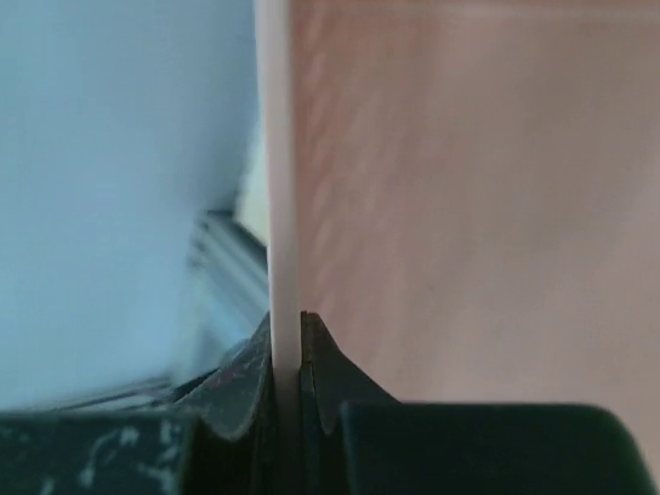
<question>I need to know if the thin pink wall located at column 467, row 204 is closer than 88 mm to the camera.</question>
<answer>No.</answer>
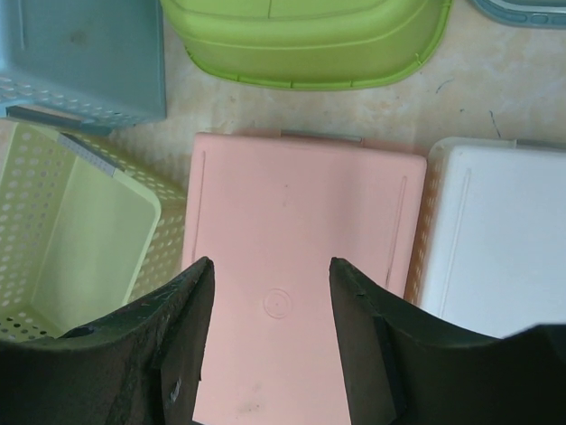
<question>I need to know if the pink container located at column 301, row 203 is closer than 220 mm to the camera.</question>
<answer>No.</answer>
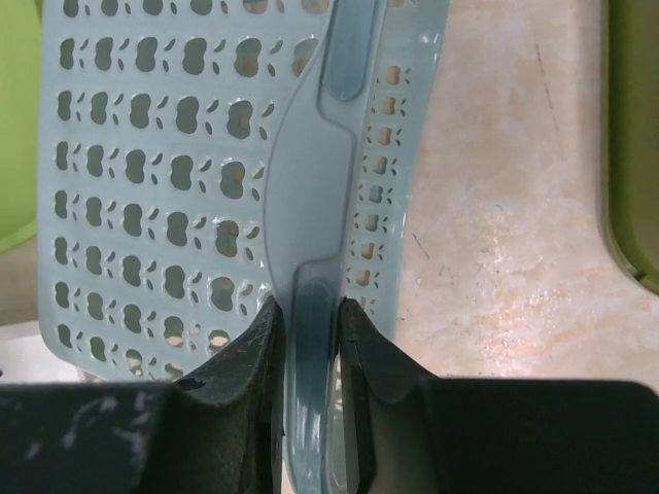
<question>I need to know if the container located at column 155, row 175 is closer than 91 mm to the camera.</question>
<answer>No.</answer>
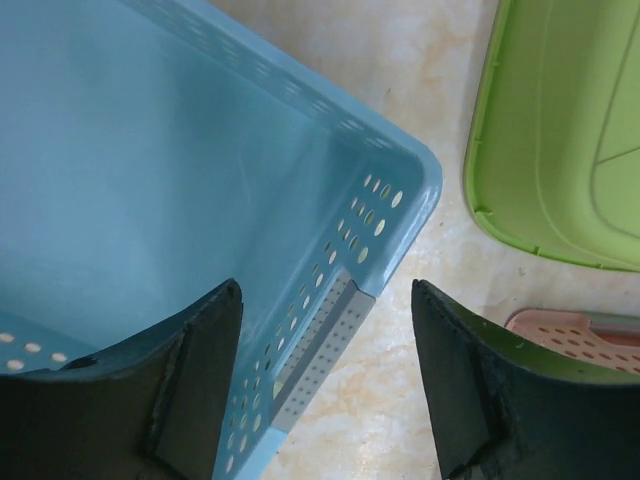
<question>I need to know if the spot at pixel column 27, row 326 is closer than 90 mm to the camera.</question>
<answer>No.</answer>
